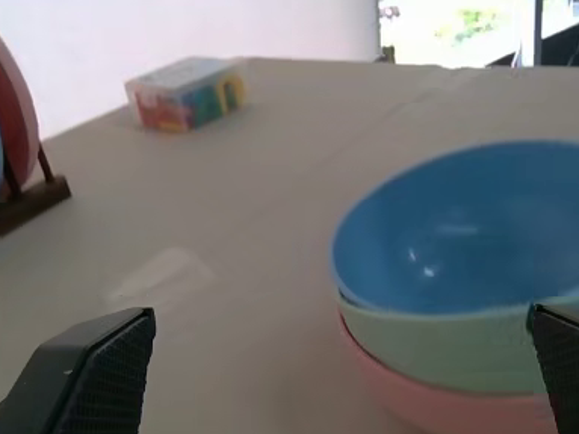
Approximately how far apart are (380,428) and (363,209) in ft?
0.336

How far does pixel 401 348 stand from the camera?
0.696 ft

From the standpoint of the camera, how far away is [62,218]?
548mm

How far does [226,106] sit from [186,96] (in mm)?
59

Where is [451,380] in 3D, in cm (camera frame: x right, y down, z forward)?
(5.7, 5.8, 20.6)

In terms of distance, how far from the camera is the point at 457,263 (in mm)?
299

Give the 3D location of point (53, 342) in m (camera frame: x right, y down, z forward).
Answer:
(-0.032, 0.017, 0.081)

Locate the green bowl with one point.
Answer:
(496,341)

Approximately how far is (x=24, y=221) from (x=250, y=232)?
23.1cm

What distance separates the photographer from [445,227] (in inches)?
11.86

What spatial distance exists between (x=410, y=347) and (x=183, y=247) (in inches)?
11.00

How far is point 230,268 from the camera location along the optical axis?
1.371 ft

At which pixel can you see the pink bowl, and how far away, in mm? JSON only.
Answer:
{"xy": [451, 410], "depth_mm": 215}

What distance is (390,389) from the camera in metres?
0.229

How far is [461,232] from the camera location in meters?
0.300

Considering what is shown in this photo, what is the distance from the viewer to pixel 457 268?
298 mm
